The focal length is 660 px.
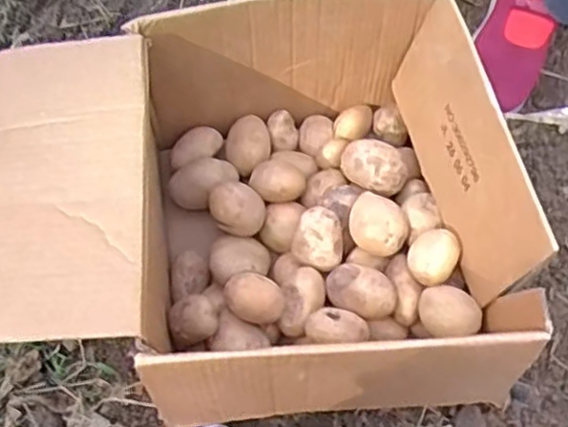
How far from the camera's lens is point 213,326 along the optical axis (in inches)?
25.90

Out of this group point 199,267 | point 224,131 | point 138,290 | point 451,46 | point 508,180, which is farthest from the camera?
point 224,131

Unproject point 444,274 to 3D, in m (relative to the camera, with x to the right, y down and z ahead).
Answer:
(0.162, 0.062, 0.670)

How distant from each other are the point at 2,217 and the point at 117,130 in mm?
122

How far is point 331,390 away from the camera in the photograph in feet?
1.92

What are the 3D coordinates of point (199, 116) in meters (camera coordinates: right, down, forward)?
(-0.103, -0.119, 0.799)

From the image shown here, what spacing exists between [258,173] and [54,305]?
1.030ft

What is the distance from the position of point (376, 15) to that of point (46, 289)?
17.44 inches

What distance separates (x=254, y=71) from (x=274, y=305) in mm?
278

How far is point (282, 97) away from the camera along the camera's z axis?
807 millimetres

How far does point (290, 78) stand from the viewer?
0.78m

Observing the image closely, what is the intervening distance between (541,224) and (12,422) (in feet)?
1.85

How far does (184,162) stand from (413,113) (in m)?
0.28

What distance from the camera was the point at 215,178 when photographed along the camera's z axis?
0.76 m

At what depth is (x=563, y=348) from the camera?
72.6cm

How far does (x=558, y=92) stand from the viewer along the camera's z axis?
0.86 metres

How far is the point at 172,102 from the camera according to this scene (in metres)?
0.78

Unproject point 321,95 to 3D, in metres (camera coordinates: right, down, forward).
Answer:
(0.046, -0.146, 0.810)

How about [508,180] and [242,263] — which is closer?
[508,180]

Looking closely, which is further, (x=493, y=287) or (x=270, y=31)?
(x=270, y=31)

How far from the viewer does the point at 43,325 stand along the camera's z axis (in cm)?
49.6

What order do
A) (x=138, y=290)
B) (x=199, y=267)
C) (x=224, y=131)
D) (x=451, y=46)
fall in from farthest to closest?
(x=224, y=131) → (x=199, y=267) → (x=451, y=46) → (x=138, y=290)

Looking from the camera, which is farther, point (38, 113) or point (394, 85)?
point (394, 85)
